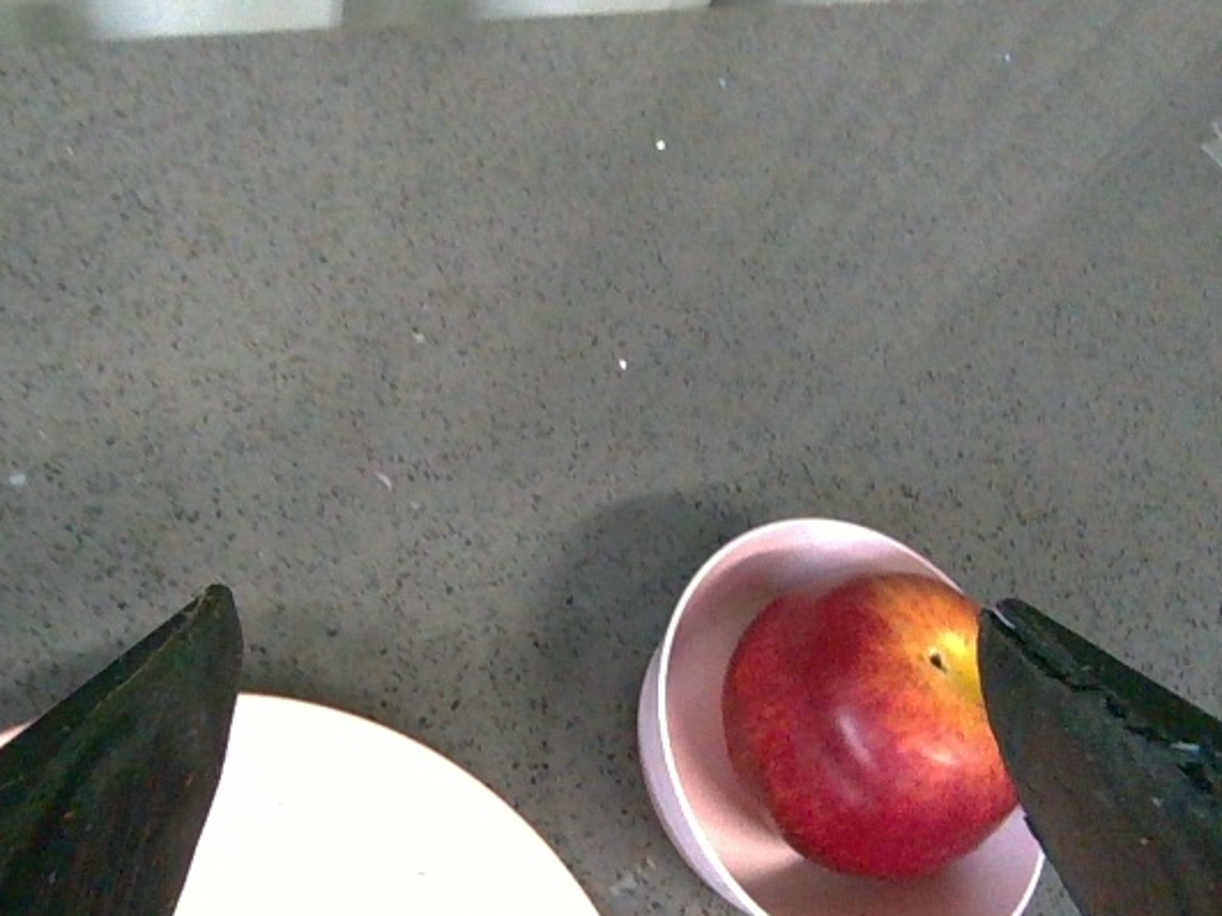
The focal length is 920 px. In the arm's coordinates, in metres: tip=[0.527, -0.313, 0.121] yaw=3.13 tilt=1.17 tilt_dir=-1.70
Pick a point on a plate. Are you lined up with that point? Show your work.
Plate: pixel (350, 852)
Going straight down, the gripper lands at: (355, 888)
Offset right in the image: about -0.002 m
Offset up in the image: about 0.008 m
Image right, in the arm's axes = (cos(yaw), sin(yaw)) = (cos(3.13), sin(3.13)) = (-1.000, 0.012)
Image up, in the arm's axes = (-sin(yaw), cos(yaw)) = (-0.012, -1.000)
Move = offset right * image right + offset up * image up = -0.002 * (-1.000, 0.012) + 0.008 * (-0.012, -1.000) = (0.002, -0.008) m
Goal = tip + move = (0.527, -0.313) + (0.002, -0.008) = (0.529, -0.321) m
Length of the move = sqrt(0.002^2 + (-0.008)^2) = 0.008 m
Lined up (within 0.02 m)? 0.008 < 0.02, so yes
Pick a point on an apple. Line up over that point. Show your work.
Apple: pixel (857, 733)
Going straight down, the gripper lands at: (355, 888)
Offset right in the image: about 0.111 m
Offset up in the image: about 0.031 m
Image right, in the arm's axes = (cos(yaw), sin(yaw)) = (cos(3.13), sin(3.13)) = (-1.000, 0.012)
Image up, in the arm's axes = (-sin(yaw), cos(yaw)) = (-0.012, -1.000)
Move = offset right * image right + offset up * image up = 0.111 * (-1.000, 0.012) + 0.031 * (-0.012, -1.000) = (-0.111, -0.030) m
Goal = tip + move = (0.527, -0.313) + (-0.111, -0.030) = (0.416, -0.343) m
Length of the move = sqrt((-0.111)^2 + (-0.030)^2) = 0.115 m
Lined up before the move (within 0.02 m)? 0.115 >= 0.02, so no
